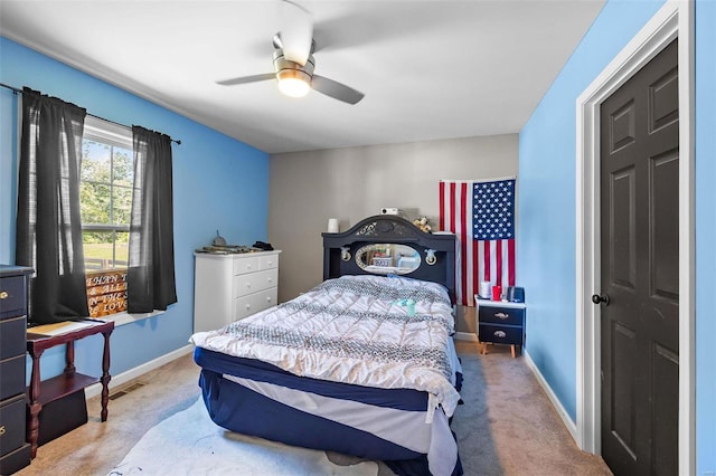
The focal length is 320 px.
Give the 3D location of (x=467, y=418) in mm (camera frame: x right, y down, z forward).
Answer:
(773, 1280, 2238)

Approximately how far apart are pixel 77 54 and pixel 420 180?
3374mm

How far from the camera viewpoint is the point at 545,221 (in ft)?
8.74

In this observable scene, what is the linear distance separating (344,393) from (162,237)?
93.1 inches

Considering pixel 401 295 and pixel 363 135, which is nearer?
pixel 401 295

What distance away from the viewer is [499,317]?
338 centimetres

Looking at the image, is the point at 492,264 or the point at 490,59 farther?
the point at 492,264

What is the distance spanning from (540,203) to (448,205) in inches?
49.5

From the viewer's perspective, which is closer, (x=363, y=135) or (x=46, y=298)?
(x=46, y=298)

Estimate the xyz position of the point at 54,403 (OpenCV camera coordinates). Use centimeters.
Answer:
(-188, 103, 195)

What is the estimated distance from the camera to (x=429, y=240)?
149 inches

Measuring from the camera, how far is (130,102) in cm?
275

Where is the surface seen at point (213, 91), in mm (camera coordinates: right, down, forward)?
(-1241, -1260, 2705)

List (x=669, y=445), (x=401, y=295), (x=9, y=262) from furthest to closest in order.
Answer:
(x=401, y=295) → (x=9, y=262) → (x=669, y=445)

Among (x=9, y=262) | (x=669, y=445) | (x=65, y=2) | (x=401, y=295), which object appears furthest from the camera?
(x=401, y=295)

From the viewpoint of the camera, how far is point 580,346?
1.93m

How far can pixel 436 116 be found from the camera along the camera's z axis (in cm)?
325

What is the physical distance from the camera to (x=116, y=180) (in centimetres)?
274

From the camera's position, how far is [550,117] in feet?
8.31

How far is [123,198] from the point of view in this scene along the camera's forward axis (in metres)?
2.79

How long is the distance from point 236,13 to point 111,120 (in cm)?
164

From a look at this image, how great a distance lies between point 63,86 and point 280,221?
2.78 metres

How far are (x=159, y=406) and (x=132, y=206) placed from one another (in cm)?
167
